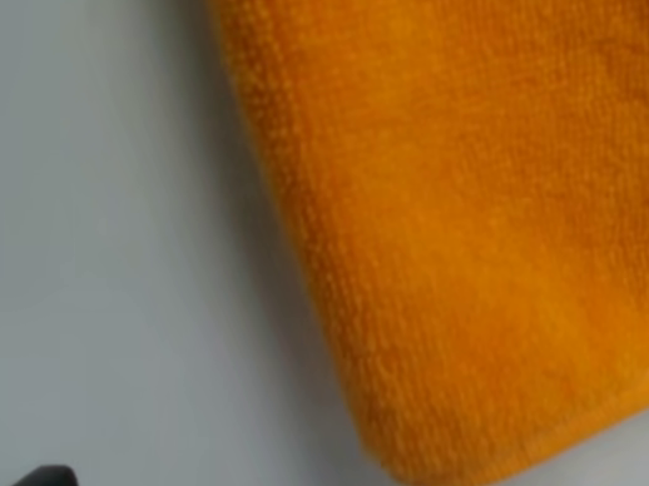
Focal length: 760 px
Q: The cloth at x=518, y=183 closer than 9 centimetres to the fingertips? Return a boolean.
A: True
